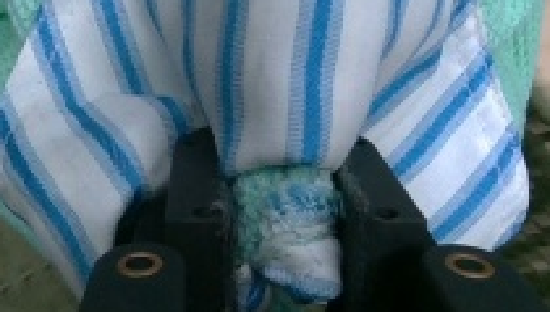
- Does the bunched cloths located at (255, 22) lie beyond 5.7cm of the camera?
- Yes.
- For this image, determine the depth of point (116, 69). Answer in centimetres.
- About 9.5cm.
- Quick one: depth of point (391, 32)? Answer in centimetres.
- About 8.8cm.
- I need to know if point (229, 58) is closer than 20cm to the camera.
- Yes.
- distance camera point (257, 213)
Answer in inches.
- About 3.4in.
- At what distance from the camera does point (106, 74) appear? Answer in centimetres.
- About 9.5cm.
